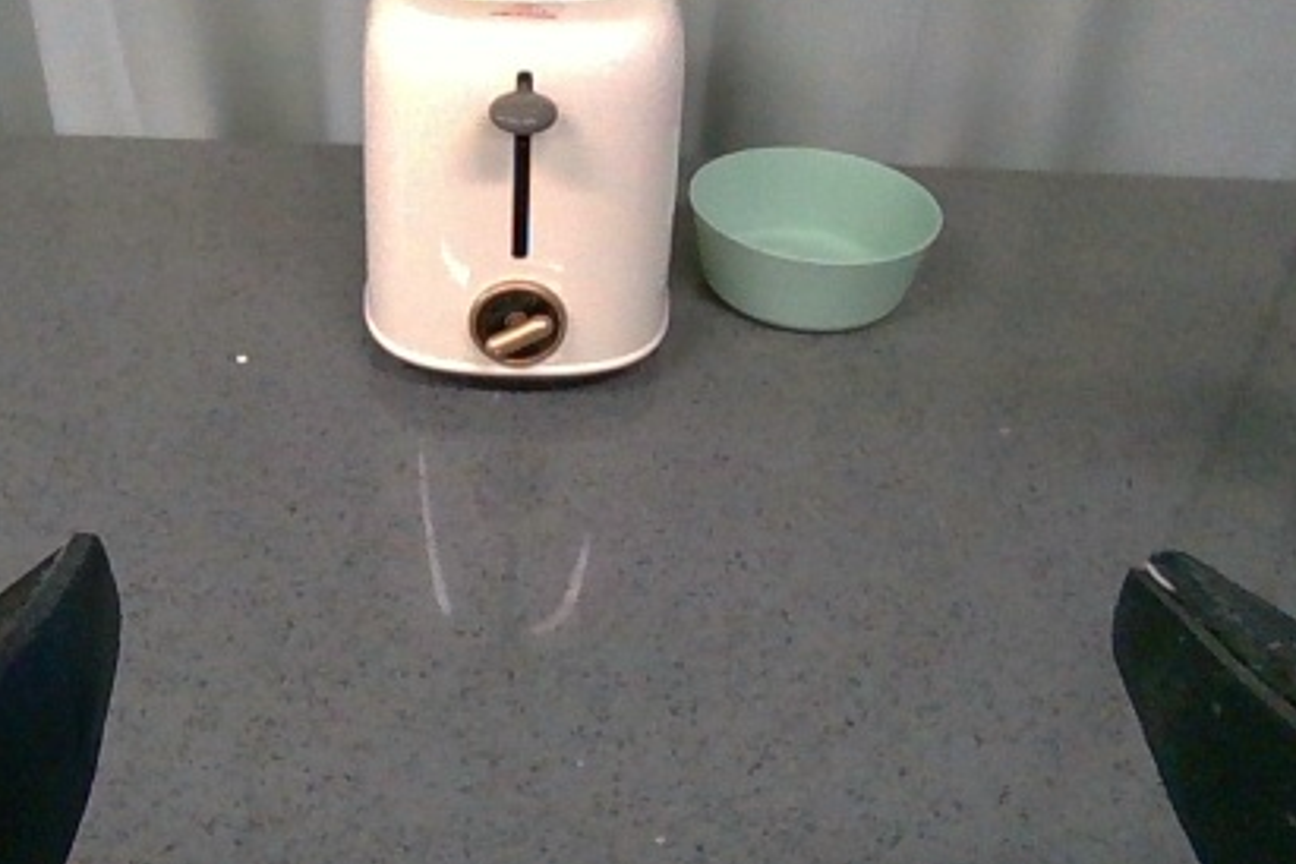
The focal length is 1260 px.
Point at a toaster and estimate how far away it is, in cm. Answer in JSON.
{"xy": [528, 102], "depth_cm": 45.4}
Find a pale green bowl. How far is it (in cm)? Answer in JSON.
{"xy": [815, 234], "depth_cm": 66.7}
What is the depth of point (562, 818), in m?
0.364
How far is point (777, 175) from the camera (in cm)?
66.9
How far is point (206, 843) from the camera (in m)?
0.355
